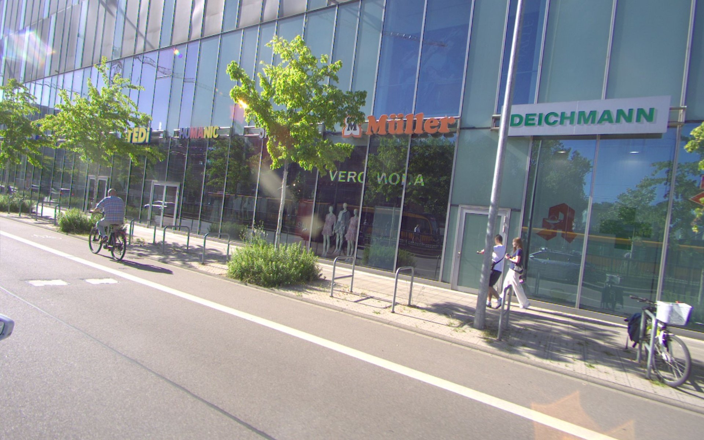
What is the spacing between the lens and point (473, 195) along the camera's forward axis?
34.1 ft

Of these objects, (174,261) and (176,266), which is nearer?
(176,266)

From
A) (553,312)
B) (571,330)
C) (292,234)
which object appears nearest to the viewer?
(571,330)

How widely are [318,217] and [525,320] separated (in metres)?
8.15

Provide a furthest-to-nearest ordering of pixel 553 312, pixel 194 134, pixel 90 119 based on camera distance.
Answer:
pixel 194 134
pixel 90 119
pixel 553 312

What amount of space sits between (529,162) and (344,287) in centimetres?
587

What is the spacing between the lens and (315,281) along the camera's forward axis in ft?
31.0

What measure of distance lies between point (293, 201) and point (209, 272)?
38.5 meters

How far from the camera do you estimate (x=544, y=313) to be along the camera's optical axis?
8.80m

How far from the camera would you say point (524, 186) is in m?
9.72

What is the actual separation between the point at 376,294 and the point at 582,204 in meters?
5.57

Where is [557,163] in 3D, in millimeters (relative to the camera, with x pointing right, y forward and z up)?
(5297, 9390, 1658)

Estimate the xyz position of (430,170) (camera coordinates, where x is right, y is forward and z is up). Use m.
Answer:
(3.14, 14.79, 2.34)

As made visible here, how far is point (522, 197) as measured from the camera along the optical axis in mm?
9723

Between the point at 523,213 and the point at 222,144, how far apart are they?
15.4 meters

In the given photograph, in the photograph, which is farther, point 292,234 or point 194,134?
point 292,234

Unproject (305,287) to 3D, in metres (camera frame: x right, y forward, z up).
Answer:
(-1.15, 8.69, -1.33)

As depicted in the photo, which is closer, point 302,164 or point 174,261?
point 302,164

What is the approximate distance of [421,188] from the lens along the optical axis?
14807 millimetres

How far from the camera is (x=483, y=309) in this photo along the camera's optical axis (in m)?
6.70

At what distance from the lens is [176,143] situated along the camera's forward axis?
18.1 metres

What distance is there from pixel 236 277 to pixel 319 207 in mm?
5417

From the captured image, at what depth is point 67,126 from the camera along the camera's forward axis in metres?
13.2
